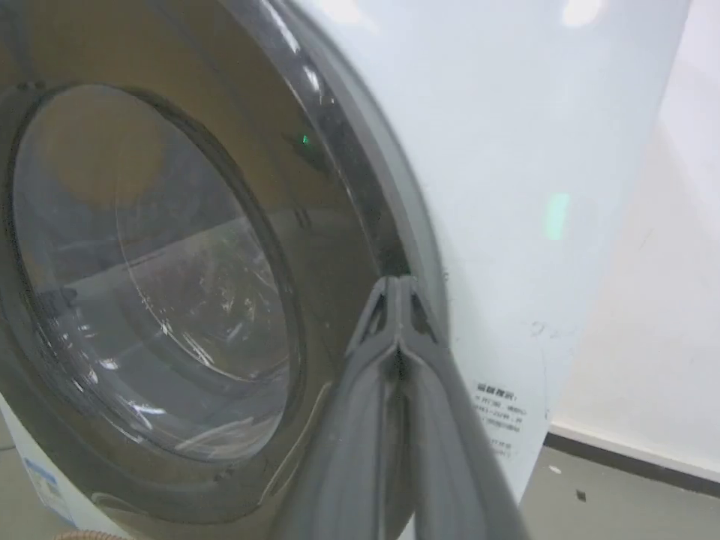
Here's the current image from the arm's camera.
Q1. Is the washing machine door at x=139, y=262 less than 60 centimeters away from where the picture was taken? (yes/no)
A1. yes

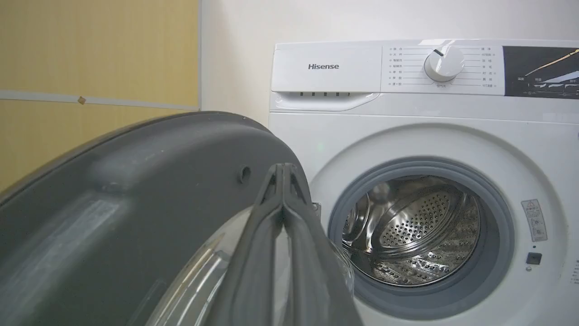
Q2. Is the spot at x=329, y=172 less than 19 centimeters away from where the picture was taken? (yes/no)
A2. no

